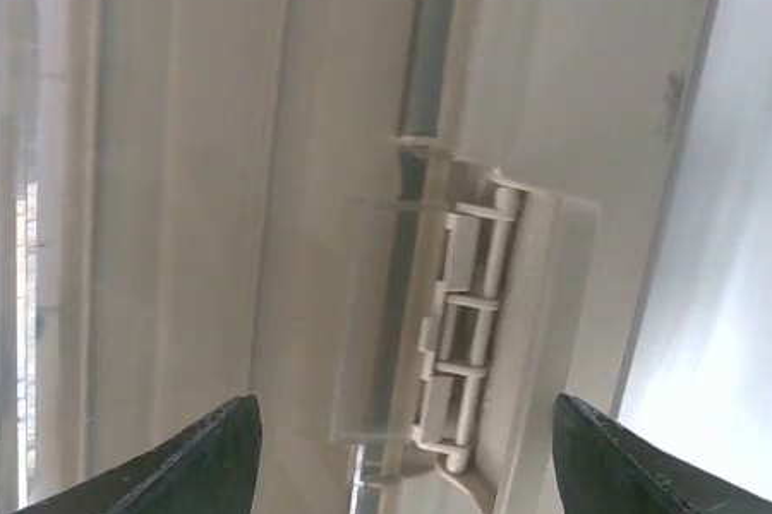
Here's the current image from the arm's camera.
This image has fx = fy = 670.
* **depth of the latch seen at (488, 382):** 6.8 in
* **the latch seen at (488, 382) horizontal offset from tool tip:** Right 0.8 in
